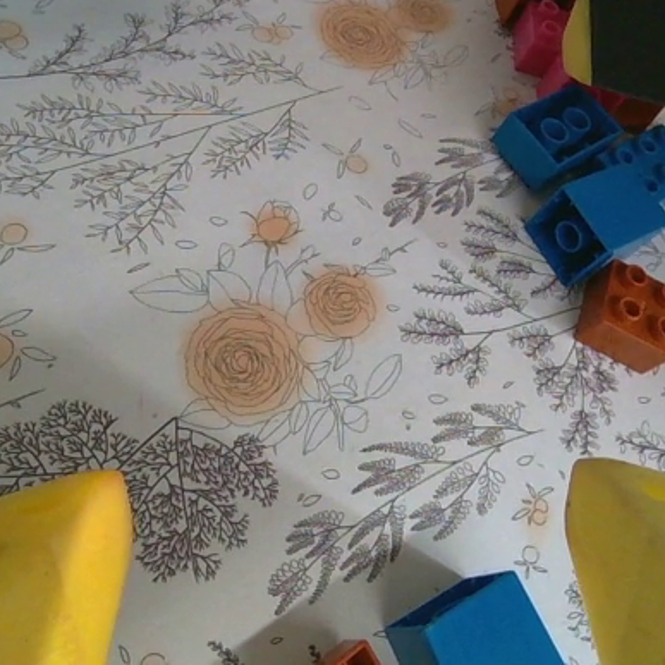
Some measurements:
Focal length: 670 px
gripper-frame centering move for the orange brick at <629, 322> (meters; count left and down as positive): (-0.11, 0.06)
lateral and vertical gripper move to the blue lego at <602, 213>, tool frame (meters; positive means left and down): (-0.10, 0.03)
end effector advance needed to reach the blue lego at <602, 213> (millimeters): 169
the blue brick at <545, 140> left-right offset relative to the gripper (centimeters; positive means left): -9
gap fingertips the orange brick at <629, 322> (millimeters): 188
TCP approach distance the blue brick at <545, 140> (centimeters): 21
